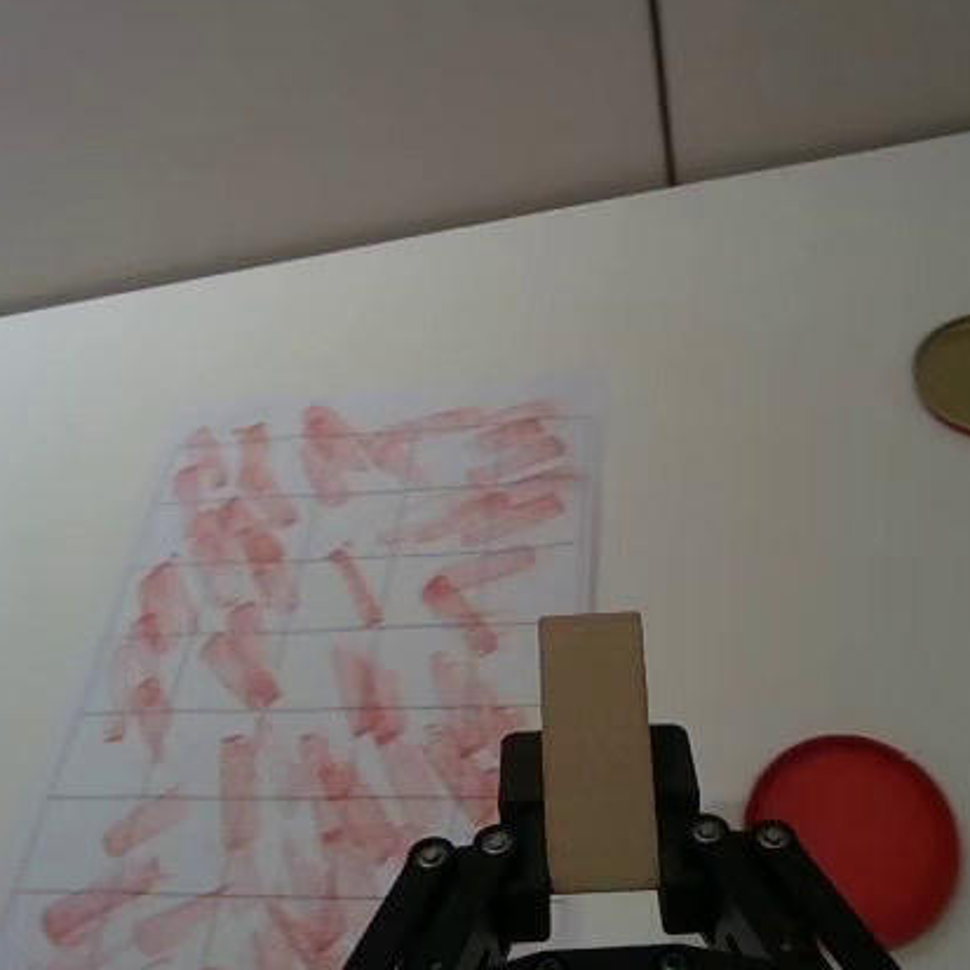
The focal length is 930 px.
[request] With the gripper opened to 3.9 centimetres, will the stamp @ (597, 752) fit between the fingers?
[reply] Yes
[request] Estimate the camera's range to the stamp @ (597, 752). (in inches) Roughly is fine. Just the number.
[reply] 6
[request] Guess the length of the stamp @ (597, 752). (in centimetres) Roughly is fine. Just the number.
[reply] 5
